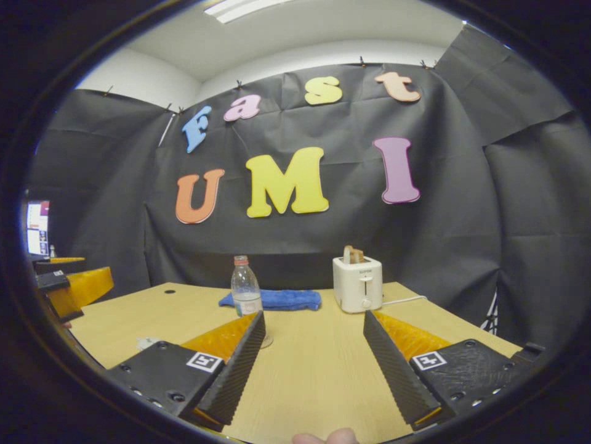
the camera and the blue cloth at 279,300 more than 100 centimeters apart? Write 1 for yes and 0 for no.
0

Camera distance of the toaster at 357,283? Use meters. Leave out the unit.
0.489

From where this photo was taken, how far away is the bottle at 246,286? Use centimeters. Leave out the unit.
38.8

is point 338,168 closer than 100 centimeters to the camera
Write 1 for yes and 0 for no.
1

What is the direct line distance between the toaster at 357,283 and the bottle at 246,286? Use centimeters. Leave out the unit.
29.0

